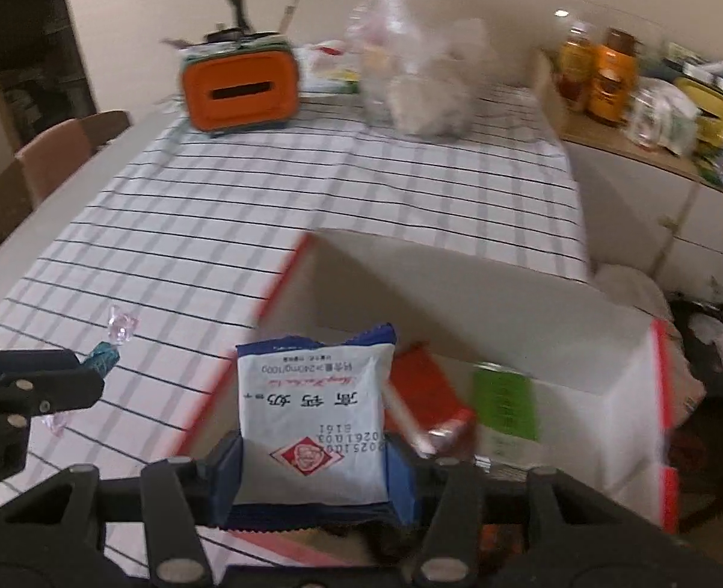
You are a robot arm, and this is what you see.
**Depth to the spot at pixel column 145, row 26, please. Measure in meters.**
0.962 m

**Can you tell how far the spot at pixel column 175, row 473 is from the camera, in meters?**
0.083 m

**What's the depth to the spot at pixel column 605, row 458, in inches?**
12.0 in

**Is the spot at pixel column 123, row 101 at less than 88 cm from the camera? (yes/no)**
No

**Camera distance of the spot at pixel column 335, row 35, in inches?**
37.4 in

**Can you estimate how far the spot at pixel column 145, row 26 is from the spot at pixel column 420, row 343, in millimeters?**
1172 mm

